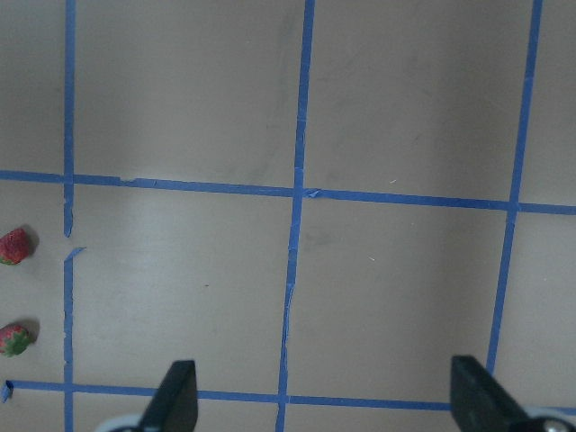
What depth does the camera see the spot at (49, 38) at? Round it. approximately 42 centimeters
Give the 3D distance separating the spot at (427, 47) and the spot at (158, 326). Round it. approximately 41 centimeters
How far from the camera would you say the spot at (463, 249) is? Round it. approximately 46 centimeters
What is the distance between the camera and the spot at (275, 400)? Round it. approximately 48 centimeters
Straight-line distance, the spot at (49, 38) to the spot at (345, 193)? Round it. approximately 34 centimeters
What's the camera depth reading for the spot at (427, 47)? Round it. approximately 43 centimeters
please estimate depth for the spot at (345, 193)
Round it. approximately 45 centimeters
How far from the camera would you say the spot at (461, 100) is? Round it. approximately 44 centimeters
